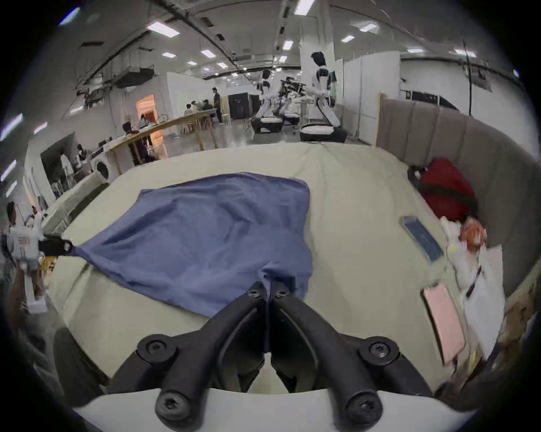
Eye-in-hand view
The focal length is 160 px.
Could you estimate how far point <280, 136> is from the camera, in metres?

3.13

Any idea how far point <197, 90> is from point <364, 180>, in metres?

8.37

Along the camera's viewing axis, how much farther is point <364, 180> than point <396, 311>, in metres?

0.31

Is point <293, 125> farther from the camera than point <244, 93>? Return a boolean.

false

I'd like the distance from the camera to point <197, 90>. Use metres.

5.40

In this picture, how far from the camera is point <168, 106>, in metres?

4.70

